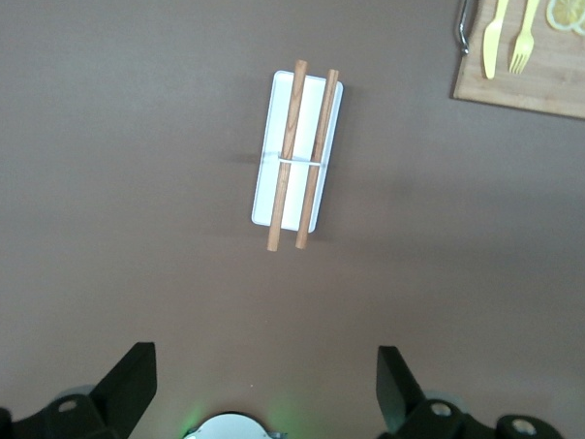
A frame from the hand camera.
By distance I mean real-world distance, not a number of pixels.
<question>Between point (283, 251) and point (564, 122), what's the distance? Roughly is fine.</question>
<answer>0.50 m.</answer>
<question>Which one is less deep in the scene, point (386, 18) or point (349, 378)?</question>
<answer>Point (386, 18).</answer>
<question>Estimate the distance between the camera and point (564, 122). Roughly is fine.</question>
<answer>0.60 m.</answer>
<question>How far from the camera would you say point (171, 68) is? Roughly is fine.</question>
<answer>0.57 m.</answer>
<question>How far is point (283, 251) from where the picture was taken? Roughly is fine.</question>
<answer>0.64 m.</answer>
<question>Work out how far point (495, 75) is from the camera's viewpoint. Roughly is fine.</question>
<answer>0.57 m.</answer>
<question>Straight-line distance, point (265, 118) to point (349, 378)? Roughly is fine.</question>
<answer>0.49 m.</answer>
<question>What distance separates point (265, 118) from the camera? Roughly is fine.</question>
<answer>0.59 m.</answer>
